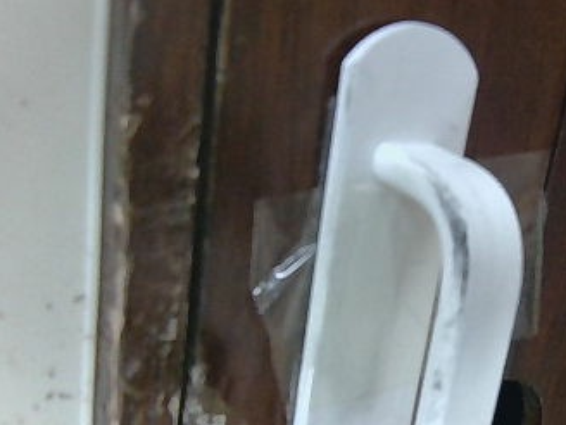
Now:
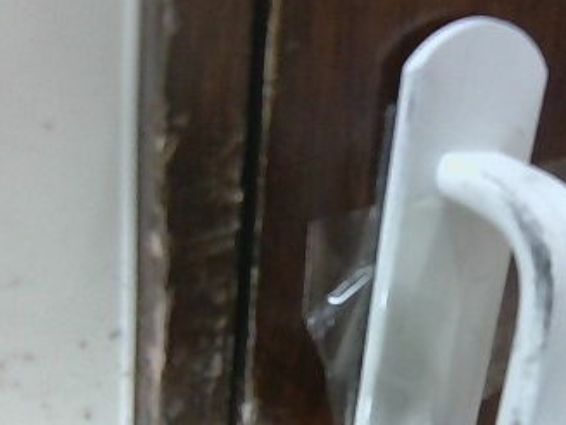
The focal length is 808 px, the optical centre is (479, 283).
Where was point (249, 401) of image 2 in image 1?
[198, 365]
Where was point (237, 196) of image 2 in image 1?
[193, 172]
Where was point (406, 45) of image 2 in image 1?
[346, 44]
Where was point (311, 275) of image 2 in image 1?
[258, 249]
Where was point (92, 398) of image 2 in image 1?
[55, 357]
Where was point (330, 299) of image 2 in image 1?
[275, 273]
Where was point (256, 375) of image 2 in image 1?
[205, 341]
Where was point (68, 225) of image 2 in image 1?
[38, 194]
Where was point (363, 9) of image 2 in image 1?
[308, 11]
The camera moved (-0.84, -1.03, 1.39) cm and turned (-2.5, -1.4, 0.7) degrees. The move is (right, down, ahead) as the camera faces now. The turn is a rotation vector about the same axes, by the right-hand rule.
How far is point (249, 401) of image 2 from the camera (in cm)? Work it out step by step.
Match in image 1: (198, 365)
Lens distortion: small
Without the rotation = (198, 365) rotated by (2.5, 1.4, -0.7) degrees = (222, 332)
Disparity in y = 332 - 401 = -69 px
Pixels from centre = 332 - 283 = 49 px
Depth = (focal length × move down - pixels from centre × move ahead) / disparity = (808 × (-1.03) - 49 × 1.39) / (-69) = (-832.24 - 68.11) / (-69) = -900.35 / (-69) = 13.0 cm
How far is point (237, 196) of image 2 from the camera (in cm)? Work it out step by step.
Match in image 1: (193, 172)
Lens distortion: small
Without the rotation = (193, 172) rotated by (2.5, 1.4, -0.7) degrees = (212, 140)
Disparity in y = 140 - 196 = -56 px
Pixels from centre = 140 - 283 = -143 px
Depth = (focal length × move down - pixels from centre × move ahead) / disparity = (808 × (-1.03) - (-143) × 1.39) / (-56) = (-832.24 - (-198.77)) / (-56) = -633.47 / (-56) = 11.3 cm
